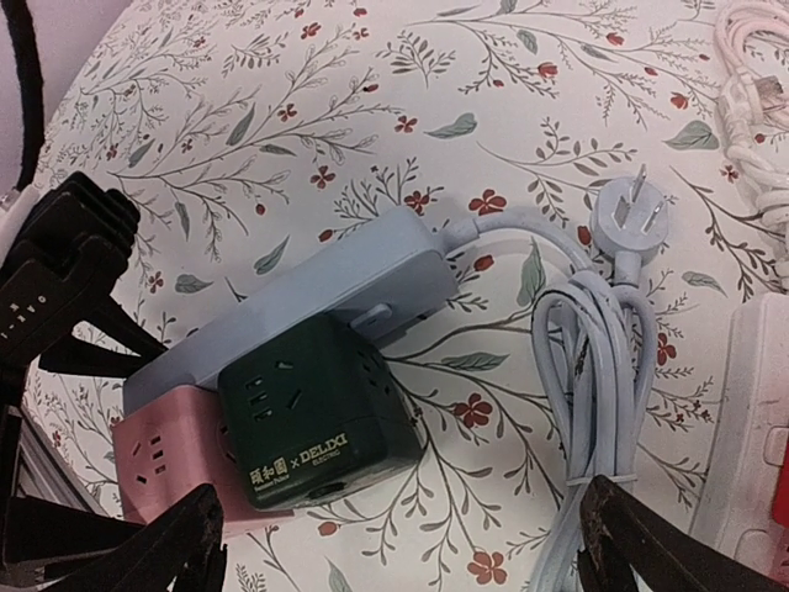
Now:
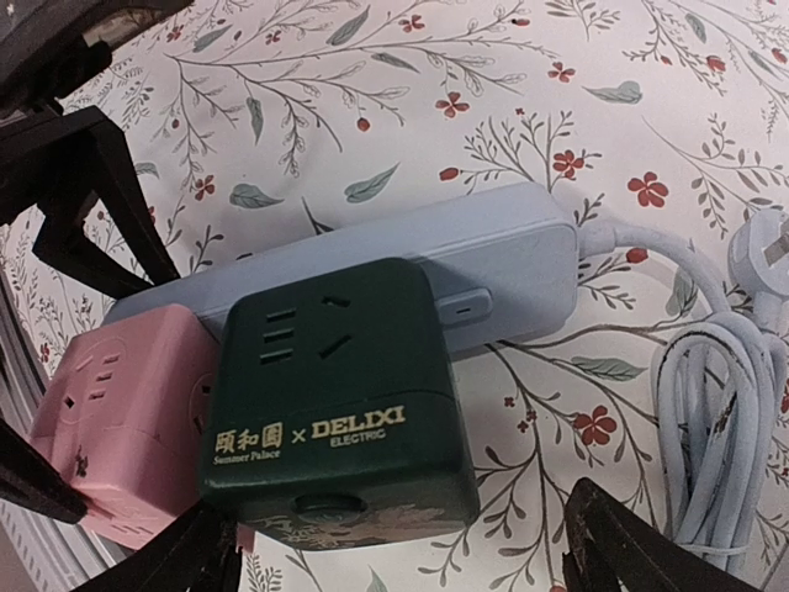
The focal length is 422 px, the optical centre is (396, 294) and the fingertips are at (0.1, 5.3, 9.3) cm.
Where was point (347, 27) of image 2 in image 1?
[239, 127]
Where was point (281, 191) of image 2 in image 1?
[210, 275]
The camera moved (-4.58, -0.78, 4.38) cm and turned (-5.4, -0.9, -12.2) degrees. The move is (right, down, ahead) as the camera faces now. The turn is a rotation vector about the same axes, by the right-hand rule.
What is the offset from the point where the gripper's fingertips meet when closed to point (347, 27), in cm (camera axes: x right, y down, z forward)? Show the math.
In image 1: (239, 127)
Lens distortion: too large to triangulate
Estimated depth ≈ 20.2 cm
Right of the camera ≈ -2.8 cm
Down from the camera ≈ -14.9 cm
From the fingertips = (right, down, depth) - fingertips = (-2.8, -14.9, 20.2) - (0.1, 5.3, 9.3) = (-2.9, -20.2, 10.9) cm
Between the fingers? no
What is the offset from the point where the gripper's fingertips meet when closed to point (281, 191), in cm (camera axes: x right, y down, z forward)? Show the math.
In image 1: (210, 275)
Lens distortion: too large to triangulate
Estimated depth ≈ 18.8 cm
Right of the camera ≈ -5.4 cm
Down from the camera ≈ -4.8 cm
From the fingertips = (right, down, depth) - fingertips = (-5.4, -4.8, 18.8) - (0.1, 5.3, 9.3) = (-5.5, -10.1, 9.5) cm
Between the fingers? no
